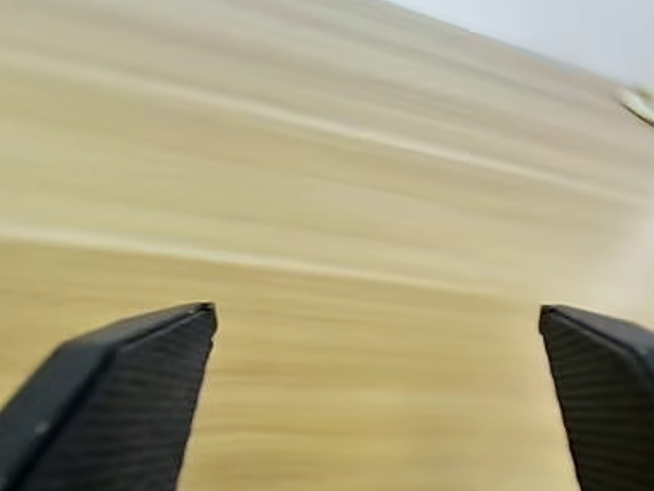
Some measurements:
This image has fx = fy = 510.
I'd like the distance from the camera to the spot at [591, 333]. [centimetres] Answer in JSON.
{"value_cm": 7.7}
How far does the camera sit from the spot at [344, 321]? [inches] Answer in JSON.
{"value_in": 6.6}
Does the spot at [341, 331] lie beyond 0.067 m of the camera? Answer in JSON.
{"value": true}
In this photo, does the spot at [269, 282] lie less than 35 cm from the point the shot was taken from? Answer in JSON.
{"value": true}
